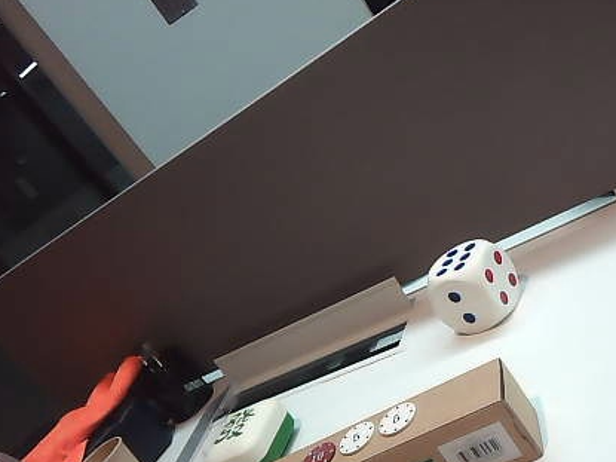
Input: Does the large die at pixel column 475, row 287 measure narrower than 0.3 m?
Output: Yes.
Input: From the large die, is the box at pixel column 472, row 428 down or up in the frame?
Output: down
